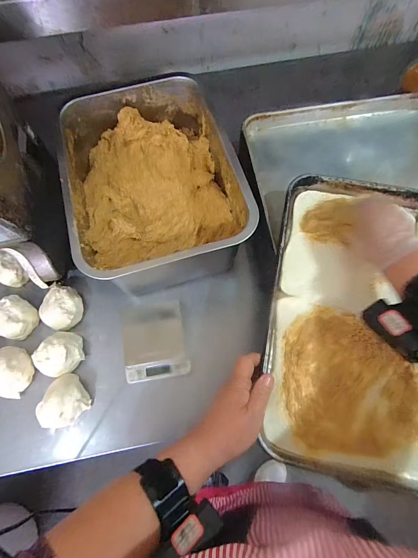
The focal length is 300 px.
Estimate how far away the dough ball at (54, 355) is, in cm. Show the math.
Endpoints: (31, 356), (85, 356)
Actual span ≈ 8.8 cm
Span in the image = 85 − 31 = 54 px
Depth = focal length × actual span / span in the image = 300 × 8.8 / 54 = 48.9 cm
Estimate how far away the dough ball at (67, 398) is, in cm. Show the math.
Endpoints: (40, 425), (83, 385)
Actual span ≈ 9.1 cm
Span in the image = √((83 − 40)² + (425 − 385)²) = 59 px
Depth = focal length × actual span / span in the image = 300 × 9.1 / 59 = 46.3 cm
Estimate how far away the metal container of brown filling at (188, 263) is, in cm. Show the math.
Endpoints: (159, 78), (158, 290)
Actual span ≈ 36.6 cm
Span in the image = √((159 − 158)² + (290 − 78)²) = 212 px
Depth = focal length × actual span / span in the image = 300 × 36.6 / 212 = 51.8 cm
